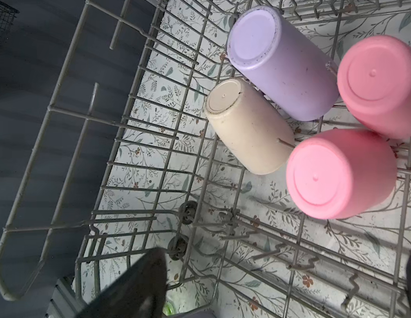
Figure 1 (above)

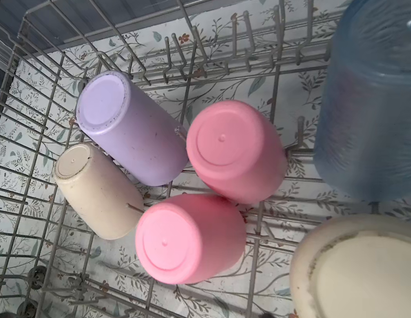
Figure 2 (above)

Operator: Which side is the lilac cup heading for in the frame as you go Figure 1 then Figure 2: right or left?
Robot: Left
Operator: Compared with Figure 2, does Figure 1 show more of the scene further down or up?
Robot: Down
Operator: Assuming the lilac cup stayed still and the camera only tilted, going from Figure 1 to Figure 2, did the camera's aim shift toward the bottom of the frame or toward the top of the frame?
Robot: Toward the top of the frame
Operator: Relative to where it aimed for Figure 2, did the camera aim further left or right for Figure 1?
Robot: Left
